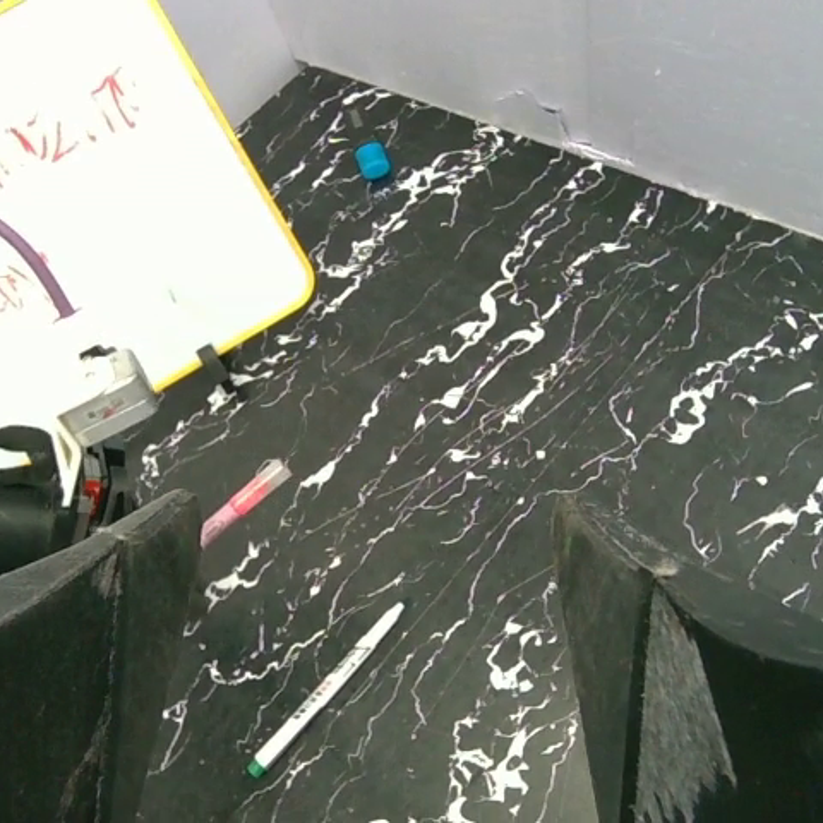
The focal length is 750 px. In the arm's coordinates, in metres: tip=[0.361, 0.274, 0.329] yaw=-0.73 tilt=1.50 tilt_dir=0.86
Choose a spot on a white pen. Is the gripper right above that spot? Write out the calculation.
White pen: pixel (343, 672)
Where the gripper would land: (542, 778)
Offset right in the picture ≈ -0.110 m
Offset up in the picture ≈ 0.063 m
Picture right, in the arm's axes = (cos(yaw), sin(yaw)) = (cos(-0.73), sin(-0.73)) = (0.745, -0.667)
Picture up, in the arm's axes = (-sin(yaw), cos(yaw)) = (0.667, 0.745)
Move = offset right * picture right + offset up * picture up = -0.110 * (0.745, -0.667) + 0.063 * (0.667, 0.745) = (-0.040, 0.120) m
Target = tip + move = (0.361, 0.274) + (-0.040, 0.120) = (0.321, 0.394) m
Distance to move = sqrt((-0.040)^2 + 0.120^2) = 0.126 m
Lined up (within 0.02 m)? 0.126 >= 0.02, so no
